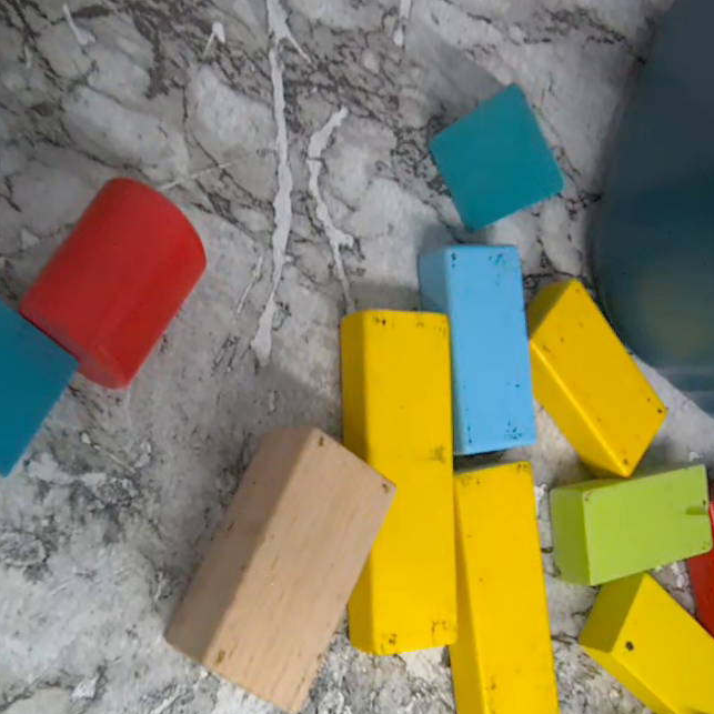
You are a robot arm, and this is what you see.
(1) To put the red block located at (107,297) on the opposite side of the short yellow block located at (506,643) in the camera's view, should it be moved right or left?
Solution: right
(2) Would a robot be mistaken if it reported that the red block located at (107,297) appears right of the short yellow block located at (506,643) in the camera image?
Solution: yes
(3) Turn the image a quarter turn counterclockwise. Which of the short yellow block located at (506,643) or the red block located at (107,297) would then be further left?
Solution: the red block
